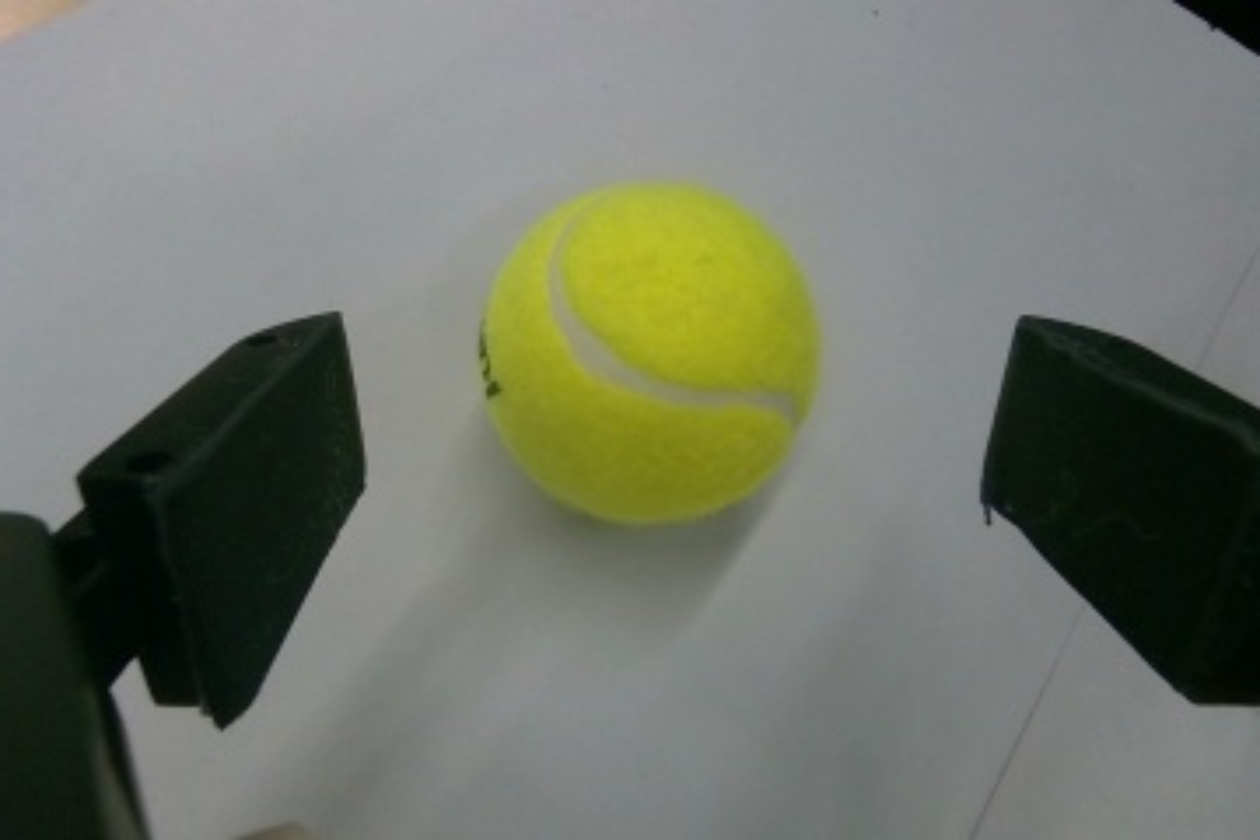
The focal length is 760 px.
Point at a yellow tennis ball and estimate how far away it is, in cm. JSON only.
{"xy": [649, 355], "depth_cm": 12.3}
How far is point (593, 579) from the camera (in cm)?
16.5
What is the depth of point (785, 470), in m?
0.185
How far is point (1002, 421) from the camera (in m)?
0.094
